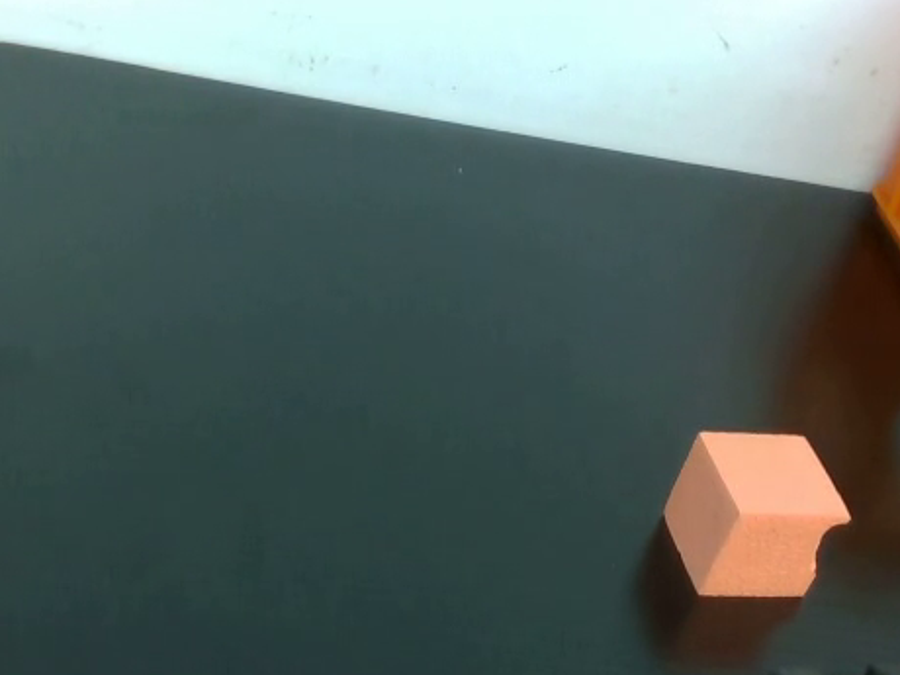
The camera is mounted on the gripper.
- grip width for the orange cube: 6.0 centimetres
